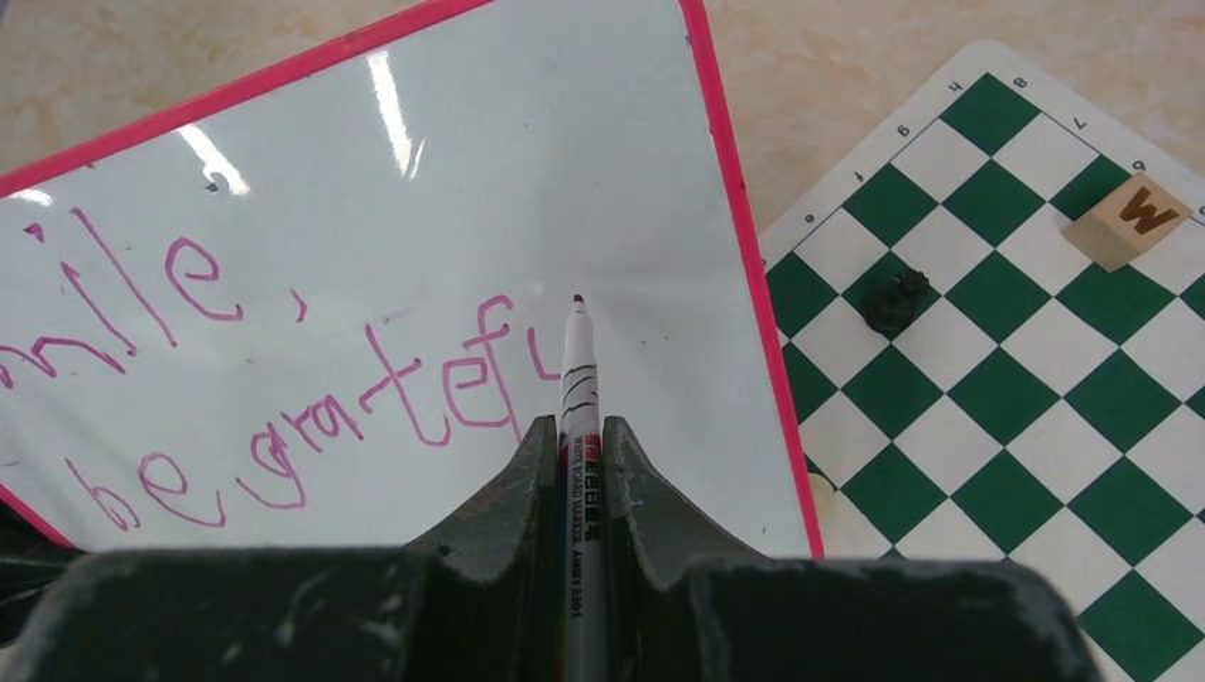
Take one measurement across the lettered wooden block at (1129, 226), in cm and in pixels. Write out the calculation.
Actual size: about 3.0 cm
Edges: (1107, 198), (1147, 249)
Size in the image = sqrt((1147 - 1107)^2 + (249 - 198)^2) = 65 px
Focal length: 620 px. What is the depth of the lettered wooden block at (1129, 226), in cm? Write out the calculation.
Depth = focal length * actual size / size in the image = 620 * 3.0 / 65 = 28.6 cm
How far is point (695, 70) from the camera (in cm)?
17.2
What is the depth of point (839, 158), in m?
0.36
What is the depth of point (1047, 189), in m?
0.33
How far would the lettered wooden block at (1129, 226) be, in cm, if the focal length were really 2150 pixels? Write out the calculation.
Depth = focal length * actual size / size in the image = 2150 * 3.0 / 65 = 99.2 cm
